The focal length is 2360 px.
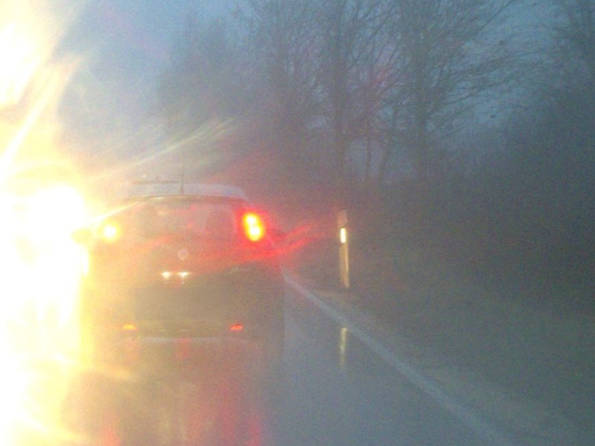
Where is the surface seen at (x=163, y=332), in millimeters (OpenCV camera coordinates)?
(-1030, 835, 18106)

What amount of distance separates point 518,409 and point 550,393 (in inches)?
67.0

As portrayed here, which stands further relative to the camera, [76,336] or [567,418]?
[76,336]

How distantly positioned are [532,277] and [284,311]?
49.8ft

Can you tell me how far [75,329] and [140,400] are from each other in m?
0.74

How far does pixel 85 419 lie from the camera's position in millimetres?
18093

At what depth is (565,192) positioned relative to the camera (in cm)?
3282

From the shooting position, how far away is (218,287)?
712 inches

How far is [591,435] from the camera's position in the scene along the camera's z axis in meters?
14.3

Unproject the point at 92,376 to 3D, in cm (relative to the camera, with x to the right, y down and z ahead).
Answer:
(-157, 116, 1801)

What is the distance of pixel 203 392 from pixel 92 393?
33.8 inches

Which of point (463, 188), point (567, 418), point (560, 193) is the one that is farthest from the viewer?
point (463, 188)

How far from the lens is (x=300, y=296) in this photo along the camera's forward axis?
1807 centimetres

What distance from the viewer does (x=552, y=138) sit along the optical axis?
33.7m

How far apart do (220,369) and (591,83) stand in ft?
51.3

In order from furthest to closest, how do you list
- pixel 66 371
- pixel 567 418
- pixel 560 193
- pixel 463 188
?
pixel 463 188, pixel 560 193, pixel 66 371, pixel 567 418

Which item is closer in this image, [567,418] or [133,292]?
[567,418]

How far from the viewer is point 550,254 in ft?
109

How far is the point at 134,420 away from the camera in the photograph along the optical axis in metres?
18.1

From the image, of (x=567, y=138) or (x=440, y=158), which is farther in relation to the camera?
(x=440, y=158)

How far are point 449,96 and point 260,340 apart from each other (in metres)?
32.7

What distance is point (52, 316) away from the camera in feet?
58.9

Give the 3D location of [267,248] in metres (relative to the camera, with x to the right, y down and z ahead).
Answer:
(-0.23, 0.19, 18.23)
